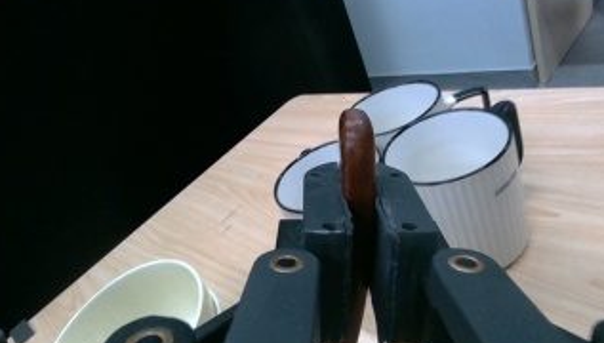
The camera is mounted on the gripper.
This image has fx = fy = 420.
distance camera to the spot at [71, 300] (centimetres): 51.3
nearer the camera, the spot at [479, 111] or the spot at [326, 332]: spot at [326, 332]
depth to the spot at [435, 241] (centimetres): 7.5
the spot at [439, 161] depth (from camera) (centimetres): 31.6
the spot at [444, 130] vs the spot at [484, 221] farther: spot at [444, 130]
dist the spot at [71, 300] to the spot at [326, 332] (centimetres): 53.3
